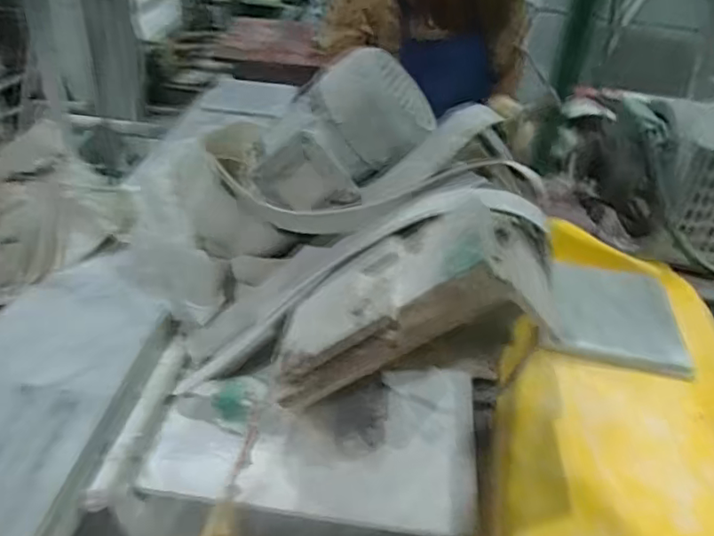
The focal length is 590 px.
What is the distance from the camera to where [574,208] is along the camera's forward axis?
1204mm

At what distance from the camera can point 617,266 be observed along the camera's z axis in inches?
36.86

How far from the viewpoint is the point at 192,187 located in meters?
0.840

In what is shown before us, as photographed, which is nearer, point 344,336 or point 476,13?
point 344,336

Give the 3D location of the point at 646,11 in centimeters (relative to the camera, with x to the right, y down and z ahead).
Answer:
(97.7, -86.6, 200.1)

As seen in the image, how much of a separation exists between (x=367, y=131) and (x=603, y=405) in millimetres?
454

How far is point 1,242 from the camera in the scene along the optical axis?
866 mm

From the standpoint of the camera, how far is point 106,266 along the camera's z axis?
2.910ft

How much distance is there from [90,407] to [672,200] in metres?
0.880

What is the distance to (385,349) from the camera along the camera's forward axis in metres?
0.611

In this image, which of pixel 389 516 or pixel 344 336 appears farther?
pixel 389 516

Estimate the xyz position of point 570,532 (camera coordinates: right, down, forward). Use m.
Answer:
(0.216, 0.268, 0.599)

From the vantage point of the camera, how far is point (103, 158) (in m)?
1.816

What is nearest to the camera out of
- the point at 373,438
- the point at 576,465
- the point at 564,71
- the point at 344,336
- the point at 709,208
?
the point at 344,336

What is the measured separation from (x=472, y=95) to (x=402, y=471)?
36.67 inches

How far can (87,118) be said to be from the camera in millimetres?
1581

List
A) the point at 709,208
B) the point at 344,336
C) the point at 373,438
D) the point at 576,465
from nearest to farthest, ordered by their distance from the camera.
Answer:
1. the point at 344,336
2. the point at 576,465
3. the point at 373,438
4. the point at 709,208

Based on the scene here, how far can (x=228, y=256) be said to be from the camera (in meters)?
0.847

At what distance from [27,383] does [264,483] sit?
30.4 centimetres

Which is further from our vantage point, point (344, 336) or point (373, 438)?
point (373, 438)

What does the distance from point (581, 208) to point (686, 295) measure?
1.091 ft

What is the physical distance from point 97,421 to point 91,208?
0.371 meters

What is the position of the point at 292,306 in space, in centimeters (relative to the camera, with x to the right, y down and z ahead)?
(-7.8, 4.7, 71.9)
